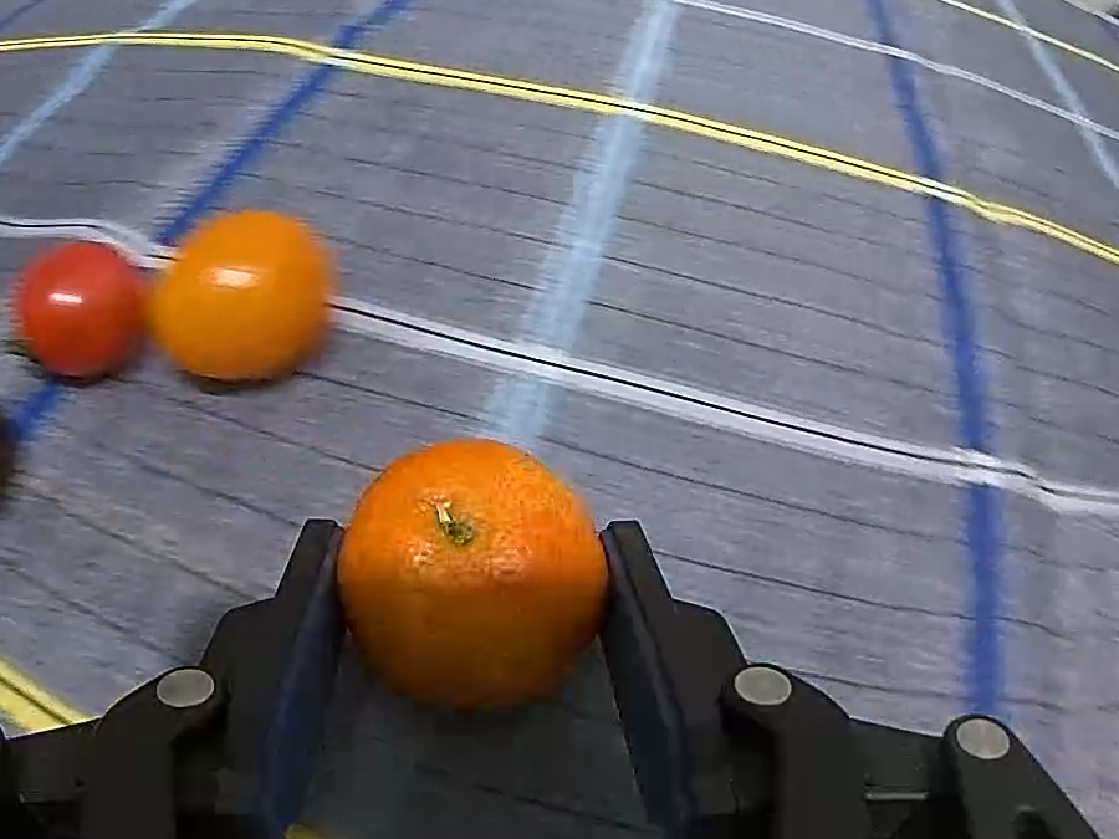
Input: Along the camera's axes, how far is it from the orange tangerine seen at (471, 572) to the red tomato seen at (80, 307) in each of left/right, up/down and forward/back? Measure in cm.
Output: left: 8.1, then up: 3.7, then forward: 5.1
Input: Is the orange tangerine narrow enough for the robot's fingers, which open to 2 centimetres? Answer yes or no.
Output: No
